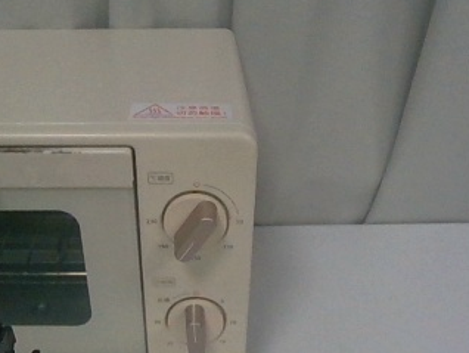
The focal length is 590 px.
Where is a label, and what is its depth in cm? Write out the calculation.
Position in the image: (142, 111)
Edge pixels: (131, 111), (232, 111)
Apparent size = 232 − 131 = 101 px
Actual size ≈ 5.4 cm
Depth = focal length × actual size ÷ apparent size = 590 × 5.4 ÷ 101 = 31.5 cm
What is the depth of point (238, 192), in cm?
31.0
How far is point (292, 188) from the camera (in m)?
0.567
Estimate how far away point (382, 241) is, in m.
0.568
